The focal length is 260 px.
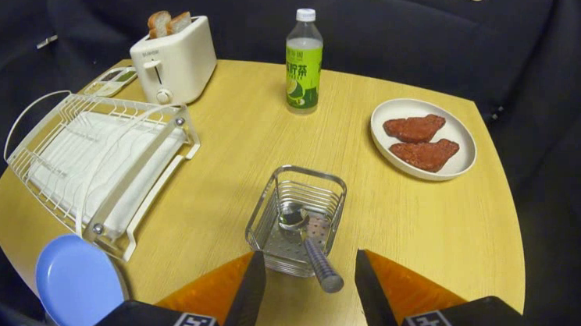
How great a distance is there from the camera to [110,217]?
0.975ft

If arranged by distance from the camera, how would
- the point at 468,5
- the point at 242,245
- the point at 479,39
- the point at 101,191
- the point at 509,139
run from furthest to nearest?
the point at 509,139, the point at 479,39, the point at 468,5, the point at 101,191, the point at 242,245

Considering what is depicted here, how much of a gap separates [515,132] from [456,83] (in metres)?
0.280

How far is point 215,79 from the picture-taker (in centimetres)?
55.9

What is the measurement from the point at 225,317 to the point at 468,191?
39.1 cm

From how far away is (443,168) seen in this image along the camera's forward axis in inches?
13.99

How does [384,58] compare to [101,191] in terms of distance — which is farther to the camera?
[384,58]

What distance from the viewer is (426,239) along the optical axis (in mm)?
284

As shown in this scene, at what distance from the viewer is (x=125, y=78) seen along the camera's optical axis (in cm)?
56.2

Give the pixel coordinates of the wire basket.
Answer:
(297, 220)

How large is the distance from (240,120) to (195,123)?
0.288 feet

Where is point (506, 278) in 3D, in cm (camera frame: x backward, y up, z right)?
(-22.1, -19.1, 29.1)

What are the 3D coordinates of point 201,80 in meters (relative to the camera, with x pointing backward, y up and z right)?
(-0.492, 0.196, -0.192)

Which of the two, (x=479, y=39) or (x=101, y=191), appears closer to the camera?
(x=101, y=191)

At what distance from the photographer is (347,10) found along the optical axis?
501mm

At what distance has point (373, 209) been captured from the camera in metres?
0.321

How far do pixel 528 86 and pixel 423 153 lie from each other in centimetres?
59.7

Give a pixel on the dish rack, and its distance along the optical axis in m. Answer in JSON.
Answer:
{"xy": [101, 165], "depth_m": 0.363}

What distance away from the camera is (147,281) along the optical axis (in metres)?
0.248
